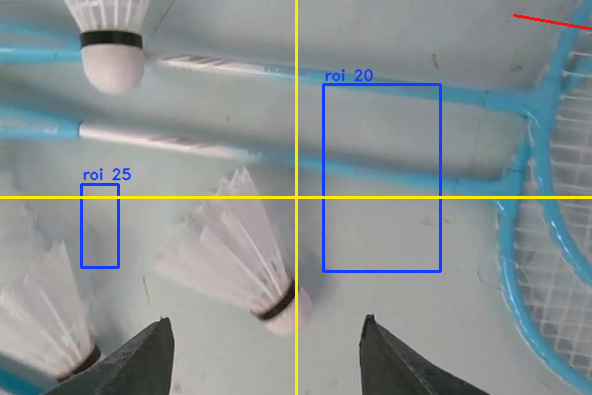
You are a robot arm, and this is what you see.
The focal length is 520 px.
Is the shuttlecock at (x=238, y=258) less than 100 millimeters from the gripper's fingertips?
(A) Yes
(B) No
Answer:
A
